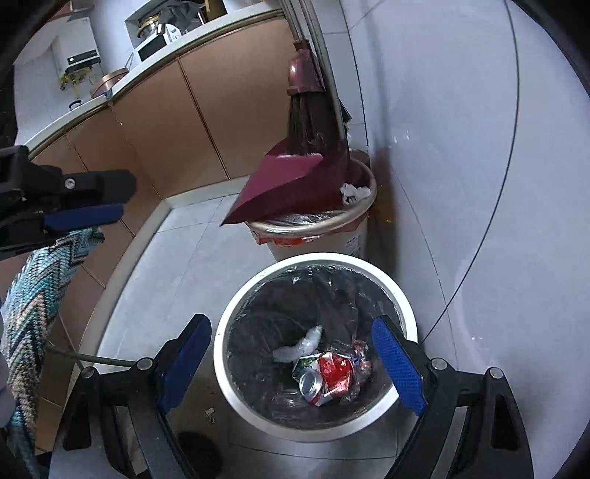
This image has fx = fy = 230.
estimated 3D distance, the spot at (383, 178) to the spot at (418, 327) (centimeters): 33.3
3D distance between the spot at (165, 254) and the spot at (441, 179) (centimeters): 99.4
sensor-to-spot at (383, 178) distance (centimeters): 46.3
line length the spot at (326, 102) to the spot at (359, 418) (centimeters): 39.3
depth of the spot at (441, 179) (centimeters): 17.7
